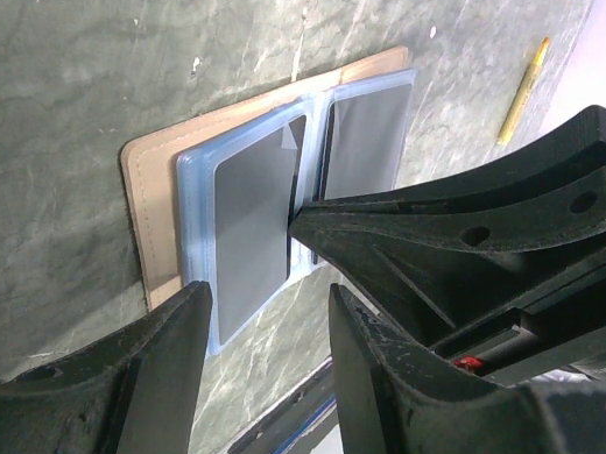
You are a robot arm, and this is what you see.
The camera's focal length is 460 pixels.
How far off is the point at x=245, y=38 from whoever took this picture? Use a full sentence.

Seen from the camera, the point at x=245, y=38 lies at a depth of 14.4 cm.

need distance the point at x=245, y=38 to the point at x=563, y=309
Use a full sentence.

The real-world distance between the point at x=245, y=38 and the point at x=563, y=309 is approximately 13.5 cm.

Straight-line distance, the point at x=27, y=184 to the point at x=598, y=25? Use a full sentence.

Measured in 3D, the distance from the point at x=27, y=184 to the point at x=598, y=25 is 75.9 cm.

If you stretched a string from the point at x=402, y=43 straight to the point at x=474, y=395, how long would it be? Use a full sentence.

The straight-line distance between the point at x=402, y=43 and the point at x=474, y=395 is 20.2 cm.

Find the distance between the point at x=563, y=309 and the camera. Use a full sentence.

The point at x=563, y=309 has a depth from the camera of 15.1 cm.

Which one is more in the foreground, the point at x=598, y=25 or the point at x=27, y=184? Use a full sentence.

Comparing how far the point at x=598, y=25 and the point at x=27, y=184 are from the camera, the nearer is the point at x=27, y=184.

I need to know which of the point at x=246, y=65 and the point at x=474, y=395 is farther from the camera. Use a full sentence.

Comparing how far the point at x=246, y=65 and the point at x=474, y=395 are from the camera, the farther is the point at x=246, y=65.

